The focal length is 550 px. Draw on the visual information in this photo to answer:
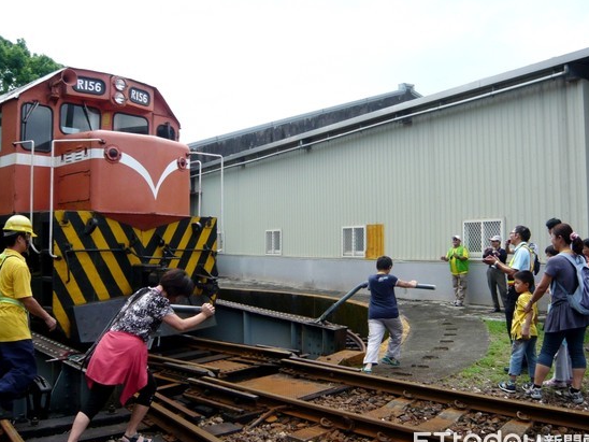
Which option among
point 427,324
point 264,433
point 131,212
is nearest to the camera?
point 264,433

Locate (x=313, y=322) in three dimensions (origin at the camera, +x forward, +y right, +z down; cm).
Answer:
(815, 28, 150)

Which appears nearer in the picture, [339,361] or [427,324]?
[339,361]

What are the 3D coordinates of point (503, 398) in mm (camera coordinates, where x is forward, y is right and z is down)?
(5104, 1931, 1638)

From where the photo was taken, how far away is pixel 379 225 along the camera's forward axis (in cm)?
1424

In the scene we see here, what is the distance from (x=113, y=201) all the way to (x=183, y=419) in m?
3.44

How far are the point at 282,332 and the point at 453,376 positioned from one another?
309cm

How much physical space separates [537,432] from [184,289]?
10.0 ft

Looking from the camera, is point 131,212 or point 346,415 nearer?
point 346,415

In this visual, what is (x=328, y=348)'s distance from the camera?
7853mm

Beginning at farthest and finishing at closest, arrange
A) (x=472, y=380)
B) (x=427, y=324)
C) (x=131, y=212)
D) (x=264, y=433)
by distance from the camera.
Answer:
(x=427, y=324) → (x=131, y=212) → (x=472, y=380) → (x=264, y=433)

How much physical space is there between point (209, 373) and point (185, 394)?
423 millimetres

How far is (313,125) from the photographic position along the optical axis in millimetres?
21000

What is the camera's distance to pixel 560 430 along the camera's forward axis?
14.5 feet

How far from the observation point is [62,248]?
6.60 meters

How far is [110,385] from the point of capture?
155 inches

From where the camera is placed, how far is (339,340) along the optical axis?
309 inches

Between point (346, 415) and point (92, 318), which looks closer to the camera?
point (346, 415)

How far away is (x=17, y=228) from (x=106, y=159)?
2.48 m

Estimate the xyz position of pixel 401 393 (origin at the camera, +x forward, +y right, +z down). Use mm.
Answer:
(5553, 1077, 1733)

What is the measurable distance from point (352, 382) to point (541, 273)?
240 inches

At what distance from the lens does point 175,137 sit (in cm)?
893

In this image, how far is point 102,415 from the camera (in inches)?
193
